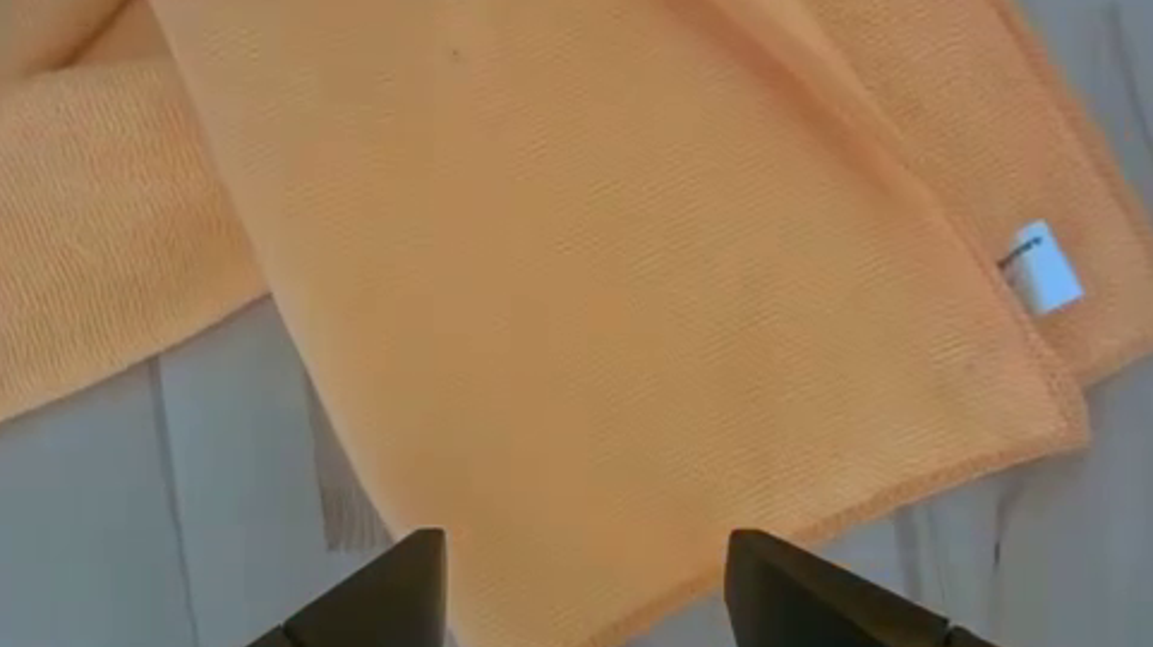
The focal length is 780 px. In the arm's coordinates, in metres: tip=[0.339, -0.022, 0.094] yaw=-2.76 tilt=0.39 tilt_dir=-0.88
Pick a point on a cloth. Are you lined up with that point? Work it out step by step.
Cloth: pixel (631, 212)
Spot straight below the gripper: (597, 506)
Gap right in the image ≈ 0.009 m
Gap up in the image ≈ 0.072 m
Image right, in the arm's axes = (cos(yaw), sin(yaw)) = (cos(-2.76), sin(-2.76)) = (-0.928, -0.372)
Image up, in the arm's axes = (-sin(yaw), cos(yaw)) = (0.372, -0.928)
Move = gap right × image right + gap up × image up = 0.009 × (-0.928, -0.372) + 0.072 × (0.372, -0.928) = (0.018, -0.070) m
Goal = tip + move = (0.339, -0.022) + (0.018, -0.070) = (0.357, -0.092) m
Length of the move = √(0.018² + (-0.070)²) = 0.072 m
Lined up (within 0.02 m)? 0.072 ≥ 0.02, so no
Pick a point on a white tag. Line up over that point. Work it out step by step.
White tag: pixel (1034, 264)
Spot straight below the gripper: (597, 506)
Gap right in the image ≈ 0.109 m
Gap up in the image ≈ 0.060 m
Image right, in the arm's axes = (cos(yaw), sin(yaw)) = (cos(-2.76), sin(-2.76)) = (-0.928, -0.372)
Image up, in the arm's axes = (-sin(yaw), cos(yaw)) = (0.372, -0.928)
Move = gap right × image right + gap up × image up = 0.109 × (-0.928, -0.372) + 0.060 × (0.372, -0.928) = (-0.079, -0.096) m
Goal = tip + move = (0.339, -0.022) + (-0.079, -0.096) = (0.260, -0.118) m
Length of the move = √((-0.079)² + (-0.096)²) = 0.124 m
Lined up before the move (within 0.02 m)? 0.124 ≥ 0.02, so no
